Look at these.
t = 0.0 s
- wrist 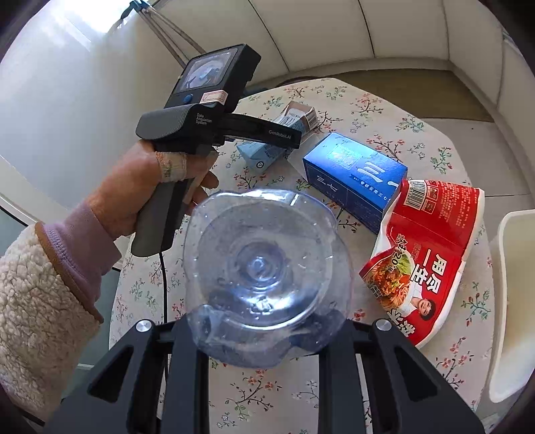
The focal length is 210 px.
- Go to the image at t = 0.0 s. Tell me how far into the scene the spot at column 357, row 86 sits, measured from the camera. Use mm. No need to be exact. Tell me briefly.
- Estimated at 650 mm.
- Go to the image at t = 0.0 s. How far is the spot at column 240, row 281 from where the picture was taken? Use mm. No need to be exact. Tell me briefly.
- The depth is 74 mm.
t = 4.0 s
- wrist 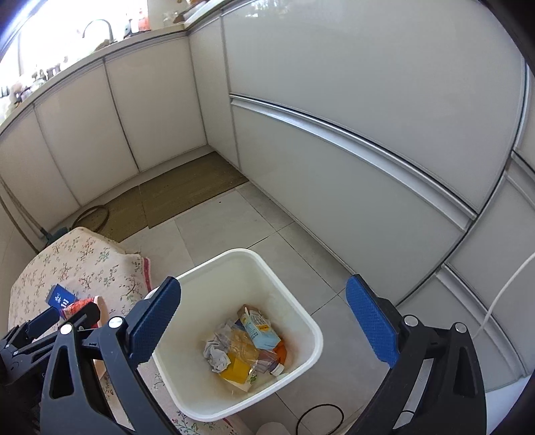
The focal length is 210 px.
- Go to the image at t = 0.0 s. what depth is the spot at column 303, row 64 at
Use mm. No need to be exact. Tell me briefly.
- The camera is 703 mm from the spot at column 303, row 64.
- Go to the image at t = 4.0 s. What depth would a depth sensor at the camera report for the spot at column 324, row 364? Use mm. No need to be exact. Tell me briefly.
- The depth is 406 mm.
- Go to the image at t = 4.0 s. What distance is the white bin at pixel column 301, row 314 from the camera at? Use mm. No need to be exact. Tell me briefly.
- The camera is 259 mm from the white bin at pixel column 301, row 314.
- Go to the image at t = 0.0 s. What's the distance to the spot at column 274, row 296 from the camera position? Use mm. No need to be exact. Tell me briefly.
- Its depth is about 70 mm.
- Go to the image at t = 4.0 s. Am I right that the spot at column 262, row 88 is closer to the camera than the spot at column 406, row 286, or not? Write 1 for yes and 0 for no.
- 0
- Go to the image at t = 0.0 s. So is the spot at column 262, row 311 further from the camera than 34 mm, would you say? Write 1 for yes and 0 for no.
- 1
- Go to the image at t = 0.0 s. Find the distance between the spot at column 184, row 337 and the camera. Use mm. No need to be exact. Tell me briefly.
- Around 64 mm.
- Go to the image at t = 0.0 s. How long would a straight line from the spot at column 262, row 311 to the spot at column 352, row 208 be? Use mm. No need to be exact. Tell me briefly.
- About 164 mm, straight-line.
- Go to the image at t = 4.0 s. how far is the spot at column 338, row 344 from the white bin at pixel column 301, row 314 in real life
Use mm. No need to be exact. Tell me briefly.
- The distance is about 296 mm.
